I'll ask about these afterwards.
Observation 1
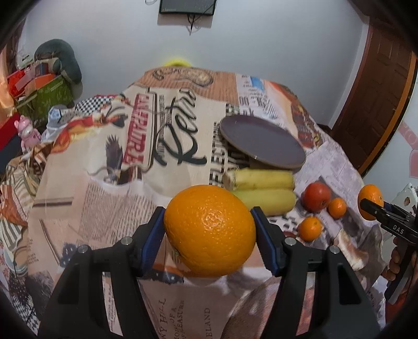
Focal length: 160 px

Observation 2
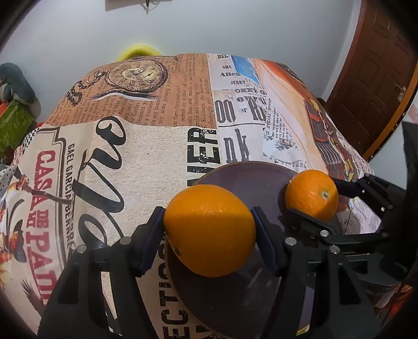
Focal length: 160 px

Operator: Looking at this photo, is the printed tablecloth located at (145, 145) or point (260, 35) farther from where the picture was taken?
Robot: point (260, 35)
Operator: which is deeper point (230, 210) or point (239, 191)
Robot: point (239, 191)
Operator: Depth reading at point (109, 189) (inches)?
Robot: 5.9 in
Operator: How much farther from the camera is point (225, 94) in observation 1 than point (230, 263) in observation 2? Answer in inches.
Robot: 15.2 in
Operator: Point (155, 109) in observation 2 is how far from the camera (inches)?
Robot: 9.0 in
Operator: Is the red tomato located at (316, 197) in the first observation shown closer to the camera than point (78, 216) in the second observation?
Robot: no
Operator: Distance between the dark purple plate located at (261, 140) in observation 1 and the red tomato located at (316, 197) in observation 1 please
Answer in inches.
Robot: 6.9 in
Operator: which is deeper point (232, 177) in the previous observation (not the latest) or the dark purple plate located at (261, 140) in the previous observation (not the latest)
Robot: the dark purple plate located at (261, 140) in the previous observation (not the latest)
